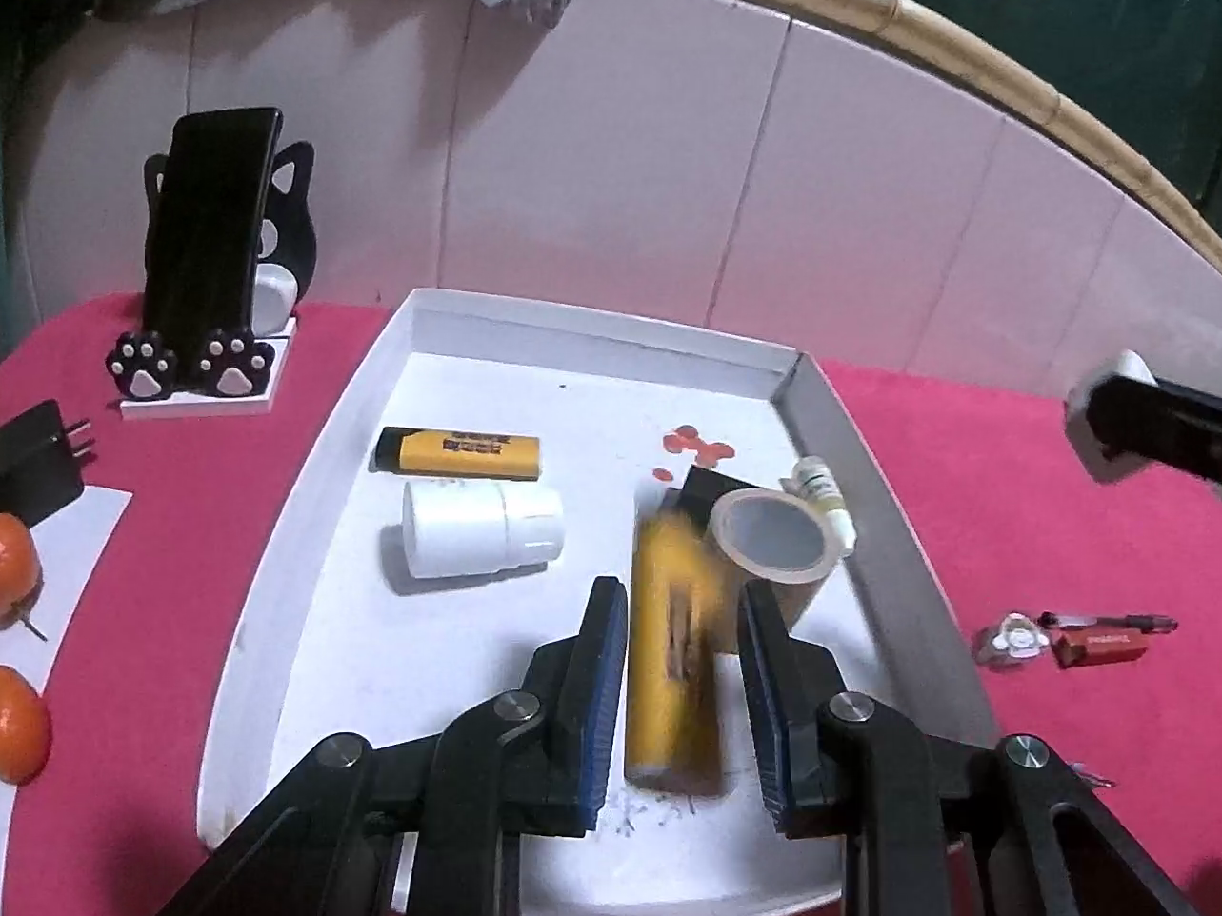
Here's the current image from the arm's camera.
> Panning a tight window horizontally from the tape roll seen at (766, 541) toward the yellow lighter seen at (462, 452): is that a pan to the left or right?
left
> Does the part of the cat-shaped phone stand seen at (219, 284) lie within pixel columns 0 to width / 2?
yes
> Looking at this photo, which side of the pen seen at (1109, 622) holds the yellow lighter seen at (462, 452), right or left?
left
> Suppose the image were accidentally flipped horizontally. Would the white bottle seen at (476, 531) then show up to the right or left of the tape roll seen at (766, 541)?
right
> If a hook dragged the cat-shaped phone stand seen at (219, 284) horizontally until it lined up with the picture's centre, would it move right or left?
right
